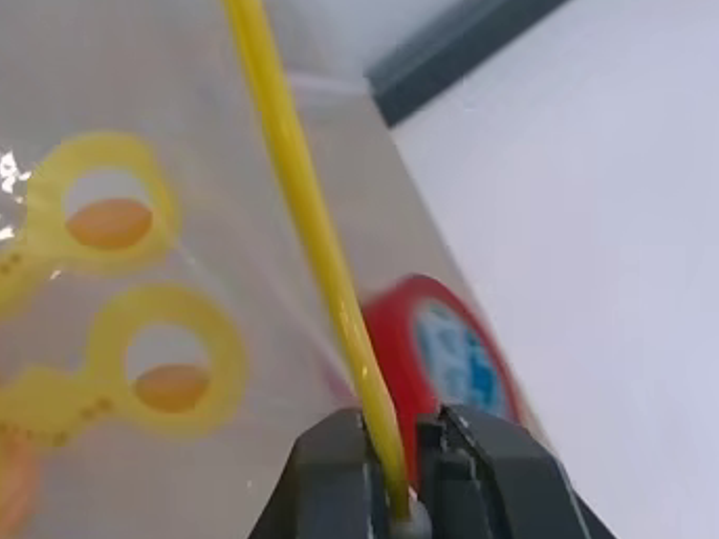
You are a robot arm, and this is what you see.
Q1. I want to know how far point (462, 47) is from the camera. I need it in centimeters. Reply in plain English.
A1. Point (462, 47) sits 80.9 cm from the camera.

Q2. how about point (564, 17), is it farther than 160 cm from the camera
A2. no

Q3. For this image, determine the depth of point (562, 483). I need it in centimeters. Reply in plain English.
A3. Point (562, 483) has a depth from the camera of 7.3 cm.

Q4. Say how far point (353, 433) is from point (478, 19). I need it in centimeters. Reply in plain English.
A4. Measured in 3D, the distance from point (353, 433) to point (478, 19) is 76.6 cm.

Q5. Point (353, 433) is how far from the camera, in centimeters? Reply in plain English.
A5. From the viewpoint of this photo, point (353, 433) is 8.4 cm away.

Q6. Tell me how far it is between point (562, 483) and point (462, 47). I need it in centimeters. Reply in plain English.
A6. The distance from point (562, 483) to point (462, 47) is 77.4 cm.

